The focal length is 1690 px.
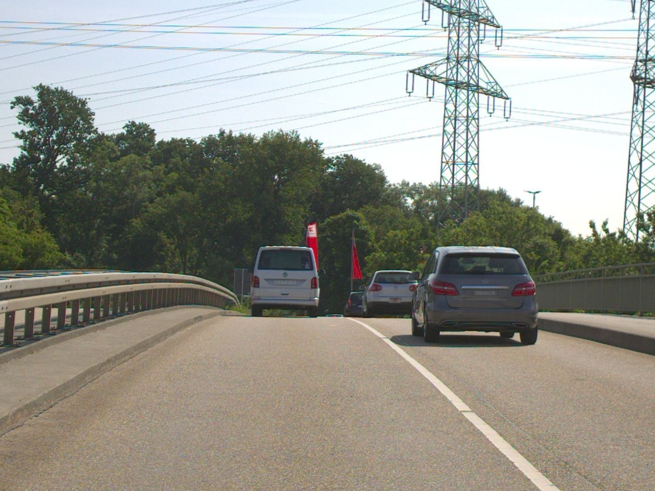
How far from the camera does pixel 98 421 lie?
505 inches

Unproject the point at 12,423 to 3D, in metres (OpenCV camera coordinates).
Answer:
(-2.18, 1.23, 11.75)

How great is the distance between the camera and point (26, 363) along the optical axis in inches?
643

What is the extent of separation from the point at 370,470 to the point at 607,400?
18.1 feet

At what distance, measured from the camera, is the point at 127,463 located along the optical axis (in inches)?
415

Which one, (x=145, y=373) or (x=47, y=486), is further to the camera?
(x=145, y=373)

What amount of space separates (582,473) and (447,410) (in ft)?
12.7

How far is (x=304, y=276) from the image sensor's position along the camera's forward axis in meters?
45.5

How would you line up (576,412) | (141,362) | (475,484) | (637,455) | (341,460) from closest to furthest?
(475,484)
(341,460)
(637,455)
(576,412)
(141,362)

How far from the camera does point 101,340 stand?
21163 mm

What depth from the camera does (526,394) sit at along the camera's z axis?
635 inches

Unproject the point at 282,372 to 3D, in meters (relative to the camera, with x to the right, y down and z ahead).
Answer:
(-0.49, 1.36, 18.30)

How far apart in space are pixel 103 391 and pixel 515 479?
6126 mm

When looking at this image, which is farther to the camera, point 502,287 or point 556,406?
point 502,287

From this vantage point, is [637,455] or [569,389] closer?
[637,455]

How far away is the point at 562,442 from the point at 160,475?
349cm

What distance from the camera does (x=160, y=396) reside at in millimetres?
15142

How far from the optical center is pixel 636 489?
9.97 meters

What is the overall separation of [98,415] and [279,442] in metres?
2.04

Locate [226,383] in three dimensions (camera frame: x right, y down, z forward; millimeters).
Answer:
(-992, 1344, 16581)

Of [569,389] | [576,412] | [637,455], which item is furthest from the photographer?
[569,389]

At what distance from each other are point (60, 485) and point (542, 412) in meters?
6.01

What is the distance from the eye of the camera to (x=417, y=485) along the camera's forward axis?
983 cm
